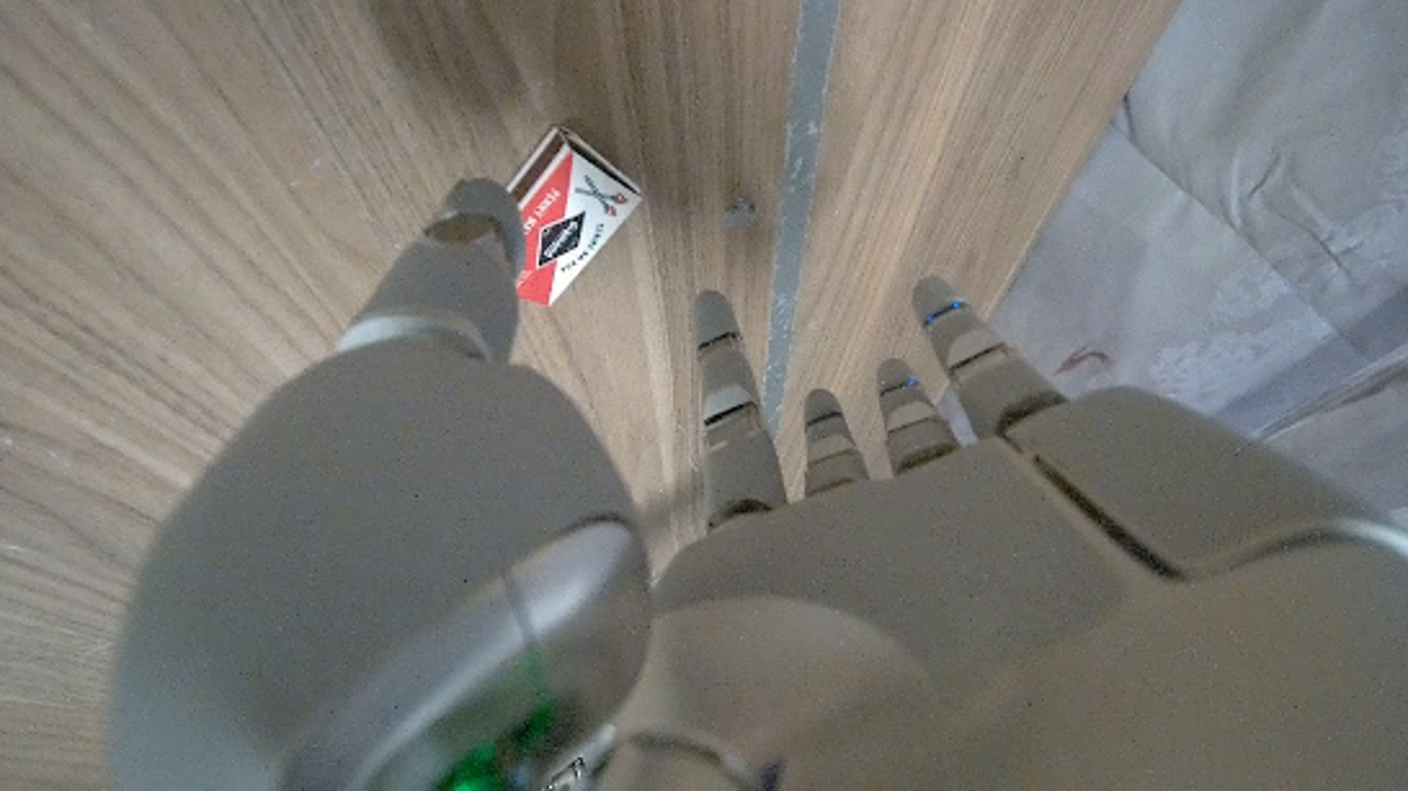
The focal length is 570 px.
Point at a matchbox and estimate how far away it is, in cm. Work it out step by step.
Position in the image: (576, 197)
Endpoints: (512, 184), (594, 254)
Size in pixels = sqrt((594 - 512)**2 + (254 - 184)**2) = 108 px
True size ~ 3.5 cm
Depth = focal length * true size / size in pixels = 570 * 3.5 / 108 = 18.5 cm
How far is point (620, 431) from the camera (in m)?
0.335
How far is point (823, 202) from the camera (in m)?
0.284
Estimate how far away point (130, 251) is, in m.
0.145
